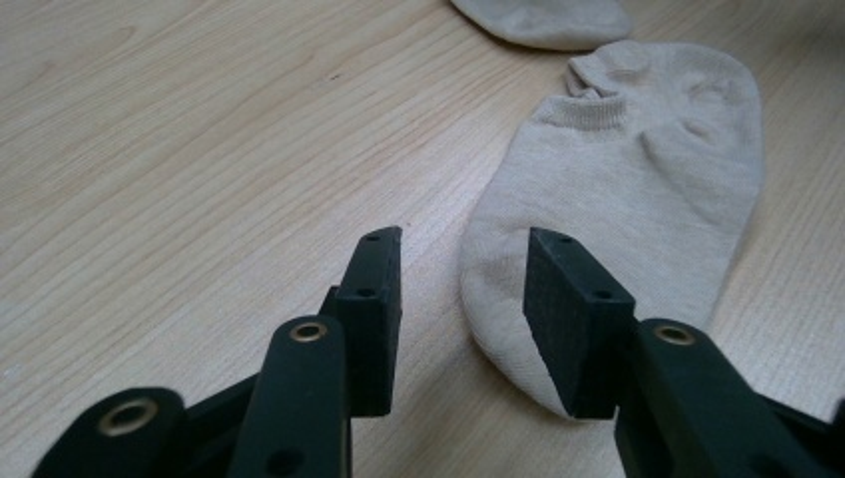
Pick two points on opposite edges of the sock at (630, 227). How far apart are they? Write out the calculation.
Real size ≈ 8.7 cm
Edge pixels: (504, 159), (723, 278)
Size in pixels = sqrt((723 - 504)^2 + (278 - 159)^2) = 249 px
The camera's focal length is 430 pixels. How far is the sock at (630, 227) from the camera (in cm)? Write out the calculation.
Depth = focal length * real size / size in pixels = 430 * 8.7 / 249 = 15.0 cm
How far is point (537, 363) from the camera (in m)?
0.128
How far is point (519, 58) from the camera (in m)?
0.213
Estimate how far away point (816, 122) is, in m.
0.188
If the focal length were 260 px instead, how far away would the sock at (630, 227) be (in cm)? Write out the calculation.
Depth = focal length * real size / size in pixels = 260 * 8.7 / 249 = 9.1 cm
